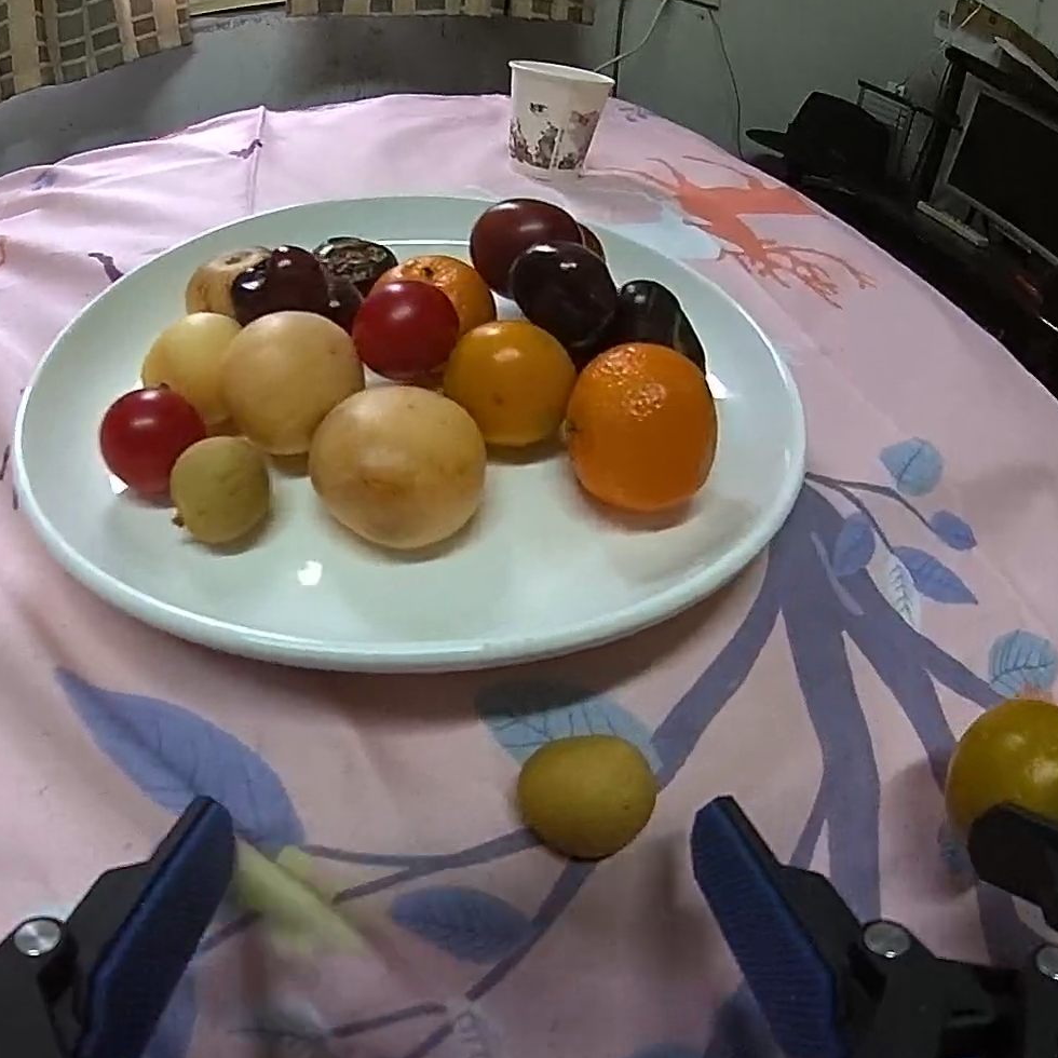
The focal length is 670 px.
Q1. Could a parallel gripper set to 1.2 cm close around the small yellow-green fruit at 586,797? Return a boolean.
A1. false

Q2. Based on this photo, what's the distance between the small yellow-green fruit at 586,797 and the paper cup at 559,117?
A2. 42.9 cm

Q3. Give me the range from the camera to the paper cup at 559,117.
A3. 34.2 cm

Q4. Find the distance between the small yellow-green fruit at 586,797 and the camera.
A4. 12.3 cm

